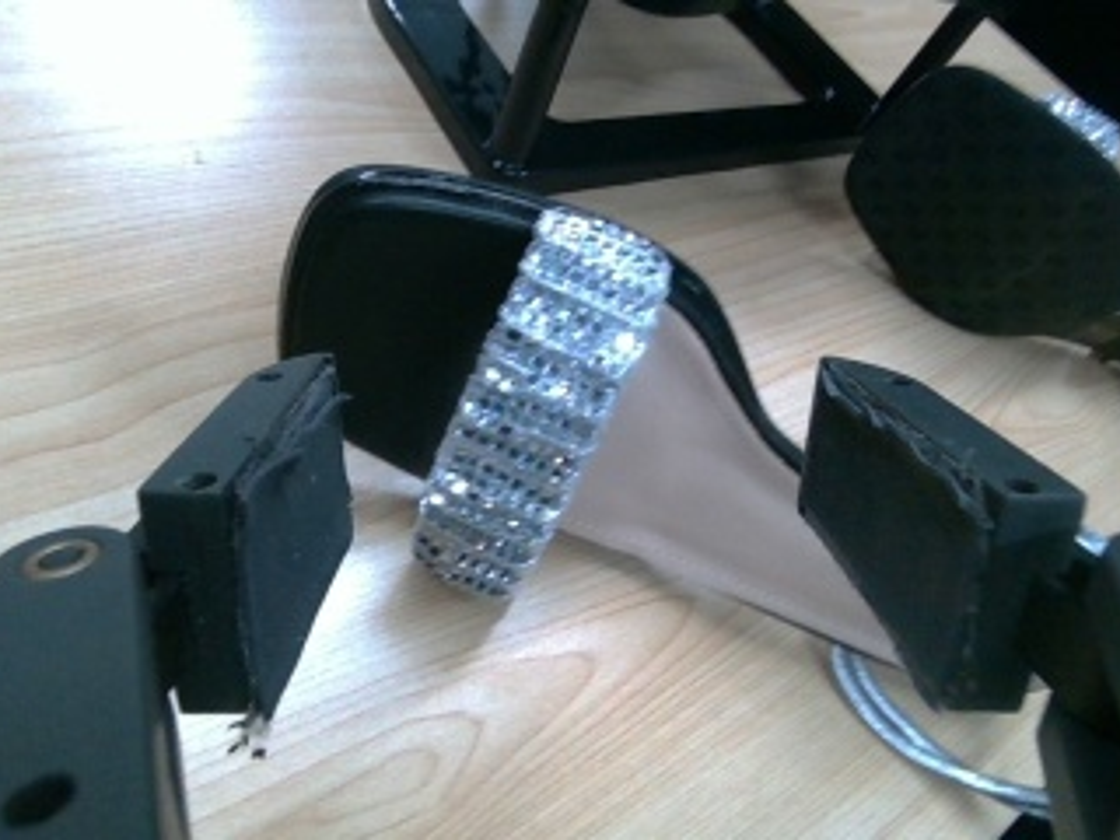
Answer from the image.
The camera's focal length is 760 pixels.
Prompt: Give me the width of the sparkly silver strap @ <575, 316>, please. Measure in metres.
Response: Around 0.028 metres

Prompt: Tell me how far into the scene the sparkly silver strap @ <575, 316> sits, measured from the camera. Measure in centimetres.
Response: Around 15.2 centimetres

